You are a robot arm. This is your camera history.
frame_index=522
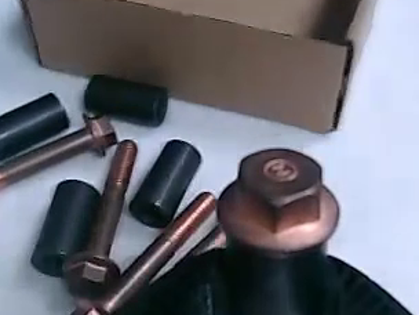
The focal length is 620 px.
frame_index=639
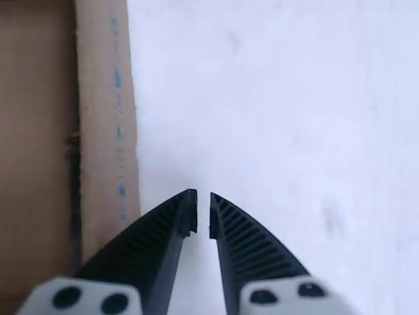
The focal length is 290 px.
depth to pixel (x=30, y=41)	6.6 in.
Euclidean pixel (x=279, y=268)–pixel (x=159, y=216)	2.0 in.
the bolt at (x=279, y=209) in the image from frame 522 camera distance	4.4 in.
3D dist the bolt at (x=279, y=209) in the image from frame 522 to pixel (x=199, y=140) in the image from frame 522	7.0 in.
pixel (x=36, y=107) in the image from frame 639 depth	6.5 in.
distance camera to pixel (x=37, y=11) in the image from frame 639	6.6 in.
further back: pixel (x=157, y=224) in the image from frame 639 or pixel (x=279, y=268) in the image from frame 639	Pixel (x=157, y=224) in the image from frame 639.
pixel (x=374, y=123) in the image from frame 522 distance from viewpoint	11.5 in.
